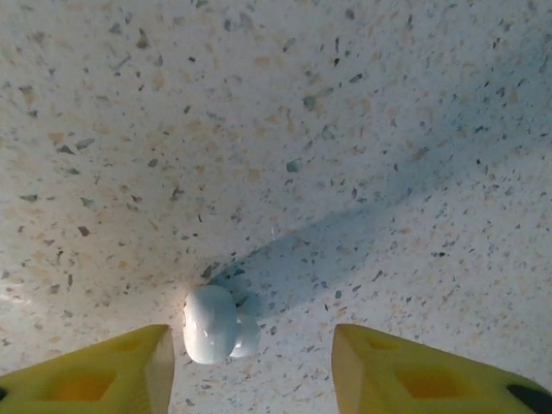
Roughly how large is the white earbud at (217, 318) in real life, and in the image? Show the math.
True size ≈ 1.9 cm
Endpoints: (210, 286), (226, 357)
Apparent size = √((226 − 210)² + (357 − 286)²) = 73 px
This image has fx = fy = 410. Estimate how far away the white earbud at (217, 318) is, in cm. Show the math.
Distance = focal length × true size / apparent size = 410 × 1.9 / 73 = 10.7 cm
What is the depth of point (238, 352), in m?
0.12
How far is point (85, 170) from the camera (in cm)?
8.9
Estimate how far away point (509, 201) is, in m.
0.15
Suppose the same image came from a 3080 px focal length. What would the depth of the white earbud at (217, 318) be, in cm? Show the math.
Distance = focal length × true size / apparent size = 3080 × 1.9 / 73 = 80.2 cm
